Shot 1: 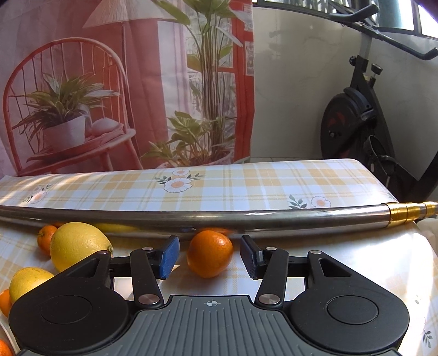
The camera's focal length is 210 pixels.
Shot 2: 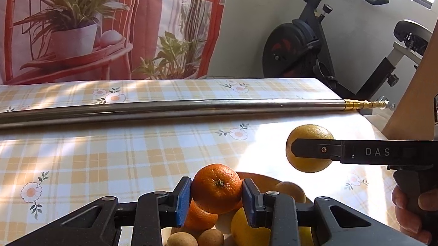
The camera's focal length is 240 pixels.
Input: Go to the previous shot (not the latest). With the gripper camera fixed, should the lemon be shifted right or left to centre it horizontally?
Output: right
